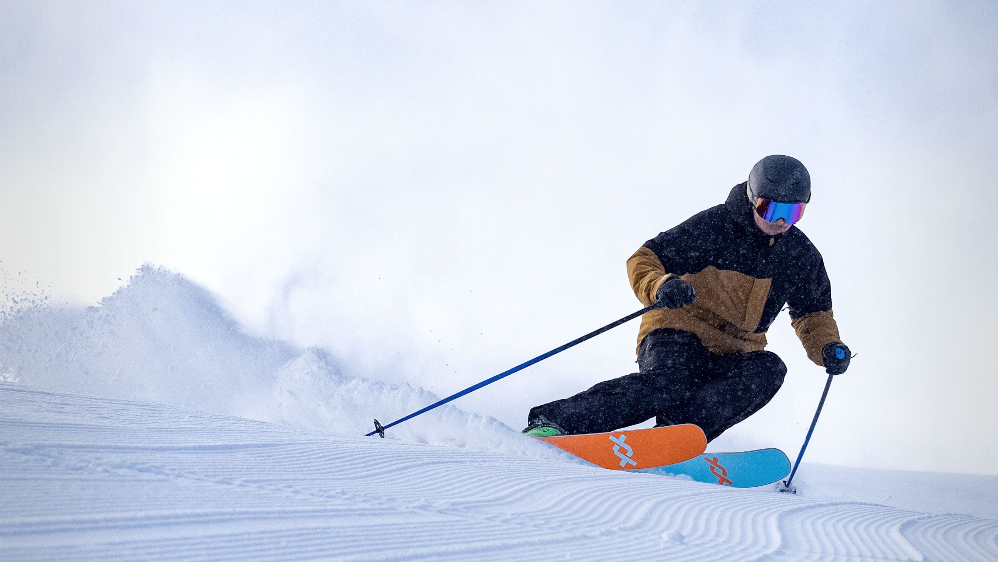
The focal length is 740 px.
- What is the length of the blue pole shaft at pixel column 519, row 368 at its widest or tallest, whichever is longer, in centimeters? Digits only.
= 109
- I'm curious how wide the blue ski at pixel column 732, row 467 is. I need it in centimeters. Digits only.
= 11
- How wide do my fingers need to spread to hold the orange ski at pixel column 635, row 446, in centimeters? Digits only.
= 12
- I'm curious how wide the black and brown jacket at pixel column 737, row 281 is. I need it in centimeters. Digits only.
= 64
